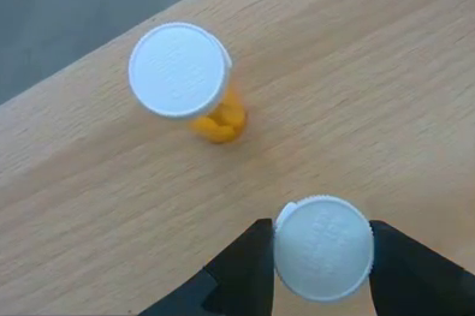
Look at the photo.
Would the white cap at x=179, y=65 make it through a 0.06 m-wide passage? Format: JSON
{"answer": true}

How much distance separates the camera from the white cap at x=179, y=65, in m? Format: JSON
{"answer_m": 0.101}

